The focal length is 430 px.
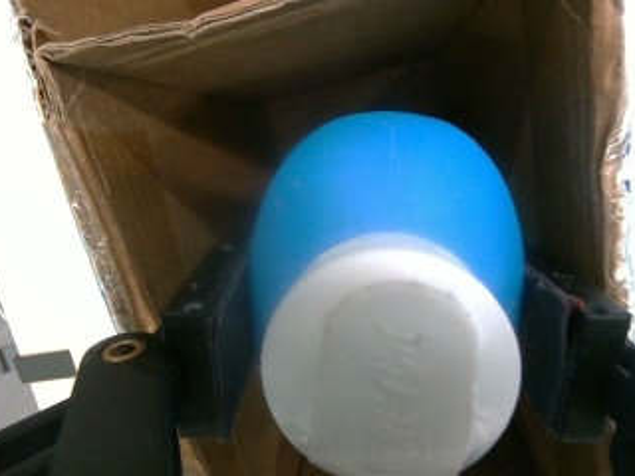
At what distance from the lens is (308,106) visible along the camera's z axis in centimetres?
23.1

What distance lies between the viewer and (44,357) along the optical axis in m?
0.319

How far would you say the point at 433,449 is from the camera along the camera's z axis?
0.060 m

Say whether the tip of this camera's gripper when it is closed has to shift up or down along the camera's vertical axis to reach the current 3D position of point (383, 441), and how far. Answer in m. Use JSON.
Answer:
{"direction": "down", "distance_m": 0.021}

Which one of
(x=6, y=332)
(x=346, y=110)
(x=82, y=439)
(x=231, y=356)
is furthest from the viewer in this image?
(x=6, y=332)

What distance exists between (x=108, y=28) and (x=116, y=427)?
9.0 cm

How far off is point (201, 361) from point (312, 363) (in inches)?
0.81

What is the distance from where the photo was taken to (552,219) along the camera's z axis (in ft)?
0.259

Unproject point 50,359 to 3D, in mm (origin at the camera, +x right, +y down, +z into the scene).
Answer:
(-194, 89, 318)

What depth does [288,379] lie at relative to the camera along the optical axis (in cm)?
6.1

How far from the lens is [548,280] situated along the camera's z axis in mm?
75

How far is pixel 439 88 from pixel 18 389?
1319 millimetres

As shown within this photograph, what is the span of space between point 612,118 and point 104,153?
0.316 ft

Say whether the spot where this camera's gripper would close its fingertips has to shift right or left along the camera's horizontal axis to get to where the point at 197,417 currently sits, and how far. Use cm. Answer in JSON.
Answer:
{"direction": "left", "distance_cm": 3.4}

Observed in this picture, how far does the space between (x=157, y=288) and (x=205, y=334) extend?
0.122 ft

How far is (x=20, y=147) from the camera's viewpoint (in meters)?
0.283

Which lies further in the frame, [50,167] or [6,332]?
[6,332]

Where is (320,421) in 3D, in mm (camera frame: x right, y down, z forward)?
(0, 26, 61)

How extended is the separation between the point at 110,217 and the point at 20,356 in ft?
0.999

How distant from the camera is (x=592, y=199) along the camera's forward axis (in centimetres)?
7.6

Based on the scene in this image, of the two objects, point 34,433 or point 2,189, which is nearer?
point 34,433

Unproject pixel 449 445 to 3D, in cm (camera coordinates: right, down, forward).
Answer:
(1.9, 2.9, 6.0)

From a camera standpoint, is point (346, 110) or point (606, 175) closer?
point (606, 175)

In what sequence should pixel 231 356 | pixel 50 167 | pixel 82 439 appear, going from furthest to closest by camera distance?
pixel 50 167, pixel 231 356, pixel 82 439

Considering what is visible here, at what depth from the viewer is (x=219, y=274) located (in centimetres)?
8.2

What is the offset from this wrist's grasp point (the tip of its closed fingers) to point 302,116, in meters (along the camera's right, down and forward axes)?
(-0.021, -0.074, 0.121)

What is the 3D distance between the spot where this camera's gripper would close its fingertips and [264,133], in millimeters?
136
